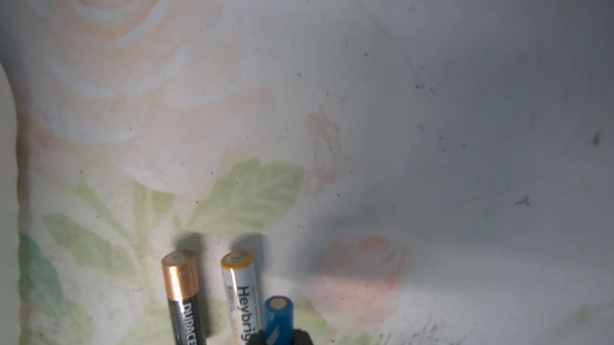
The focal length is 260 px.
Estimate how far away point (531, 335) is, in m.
0.12
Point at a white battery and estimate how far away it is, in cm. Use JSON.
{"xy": [237, 261], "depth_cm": 10.7}
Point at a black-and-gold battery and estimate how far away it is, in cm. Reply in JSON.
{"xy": [179, 261], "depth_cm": 10.8}
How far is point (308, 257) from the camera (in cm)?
11.6
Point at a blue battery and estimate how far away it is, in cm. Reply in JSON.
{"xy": [278, 306], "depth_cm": 8.4}
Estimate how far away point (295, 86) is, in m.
0.10
